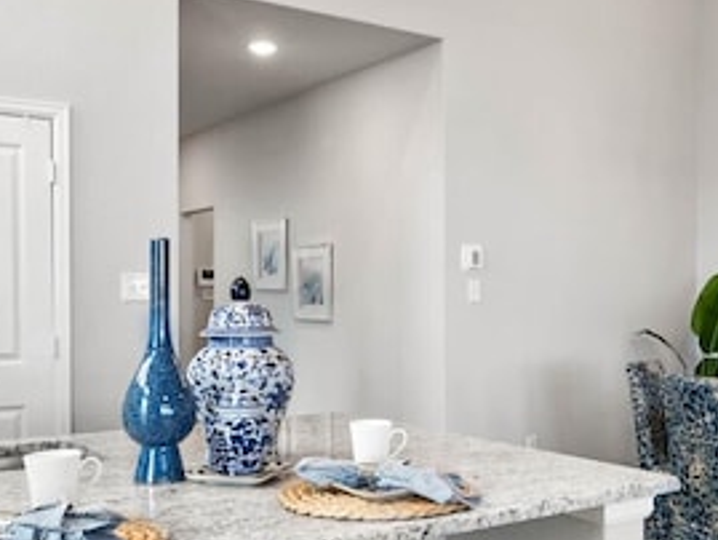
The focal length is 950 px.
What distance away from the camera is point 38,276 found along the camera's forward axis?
12.2 ft

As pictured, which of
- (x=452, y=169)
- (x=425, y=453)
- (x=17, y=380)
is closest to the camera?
(x=425, y=453)

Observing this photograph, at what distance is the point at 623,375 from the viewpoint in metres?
5.51

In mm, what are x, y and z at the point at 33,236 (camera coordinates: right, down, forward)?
(-1221, -119, 3709)

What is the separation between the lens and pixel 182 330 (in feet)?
25.0

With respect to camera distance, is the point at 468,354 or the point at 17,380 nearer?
the point at 17,380

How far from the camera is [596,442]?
17.4 ft

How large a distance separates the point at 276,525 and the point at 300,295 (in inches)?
191

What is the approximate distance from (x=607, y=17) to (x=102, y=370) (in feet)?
11.3

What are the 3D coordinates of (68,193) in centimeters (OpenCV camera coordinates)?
(-111, -29, 378)

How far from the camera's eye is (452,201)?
4.83m

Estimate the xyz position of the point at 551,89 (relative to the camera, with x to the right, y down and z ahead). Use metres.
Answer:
(1.06, -0.98, 5.19)

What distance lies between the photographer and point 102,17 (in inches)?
154

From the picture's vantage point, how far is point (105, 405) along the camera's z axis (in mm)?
3855

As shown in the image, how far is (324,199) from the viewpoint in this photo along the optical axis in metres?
6.01

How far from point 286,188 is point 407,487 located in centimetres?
505

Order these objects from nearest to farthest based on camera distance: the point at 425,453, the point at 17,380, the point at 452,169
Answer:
the point at 425,453, the point at 17,380, the point at 452,169

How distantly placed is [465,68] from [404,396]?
5.78 feet

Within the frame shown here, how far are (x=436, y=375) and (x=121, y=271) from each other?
1.71 m

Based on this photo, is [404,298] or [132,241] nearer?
[132,241]

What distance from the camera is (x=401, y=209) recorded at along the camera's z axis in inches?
205

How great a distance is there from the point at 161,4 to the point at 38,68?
0.58 metres

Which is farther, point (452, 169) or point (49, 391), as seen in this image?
point (452, 169)
